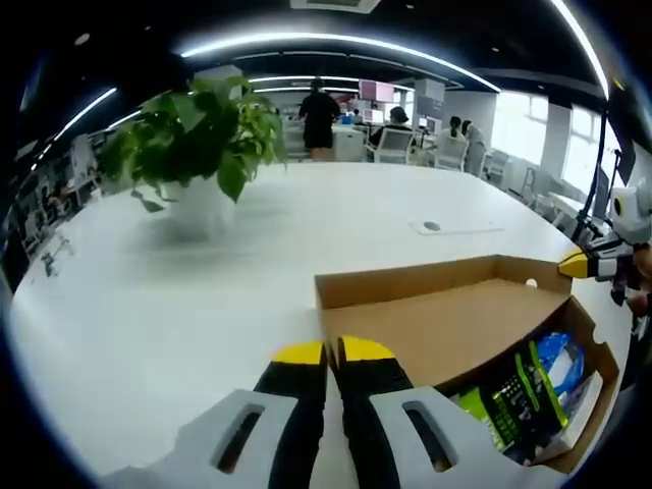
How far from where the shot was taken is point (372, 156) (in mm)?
2534

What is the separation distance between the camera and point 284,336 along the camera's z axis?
0.216m

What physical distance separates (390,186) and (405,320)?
0.529m

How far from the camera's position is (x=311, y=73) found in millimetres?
4542

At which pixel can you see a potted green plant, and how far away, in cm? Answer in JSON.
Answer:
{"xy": [199, 143], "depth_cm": 24.6}

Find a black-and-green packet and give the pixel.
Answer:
(513, 401)

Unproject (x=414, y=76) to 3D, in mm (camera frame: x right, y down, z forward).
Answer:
(2299, -4765, 4512)

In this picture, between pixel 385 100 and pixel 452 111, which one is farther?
pixel 452 111

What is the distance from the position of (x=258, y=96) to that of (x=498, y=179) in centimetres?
510.0

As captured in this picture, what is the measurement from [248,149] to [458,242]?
0.439 metres

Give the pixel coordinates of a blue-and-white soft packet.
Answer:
(560, 362)

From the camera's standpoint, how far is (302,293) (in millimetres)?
271

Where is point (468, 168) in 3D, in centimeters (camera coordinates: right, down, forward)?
(246.7, -136.6, 324.5)

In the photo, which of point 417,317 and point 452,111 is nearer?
point 417,317

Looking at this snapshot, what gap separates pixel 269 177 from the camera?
69.4 cm

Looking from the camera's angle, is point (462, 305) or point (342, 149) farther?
point (342, 149)

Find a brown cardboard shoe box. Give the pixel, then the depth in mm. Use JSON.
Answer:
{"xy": [459, 326], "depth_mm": 171}

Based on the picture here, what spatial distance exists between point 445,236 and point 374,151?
231.6cm

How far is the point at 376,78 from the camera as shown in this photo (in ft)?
16.099

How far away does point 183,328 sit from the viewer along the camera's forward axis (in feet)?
0.666

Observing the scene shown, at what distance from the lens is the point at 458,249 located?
0.371m
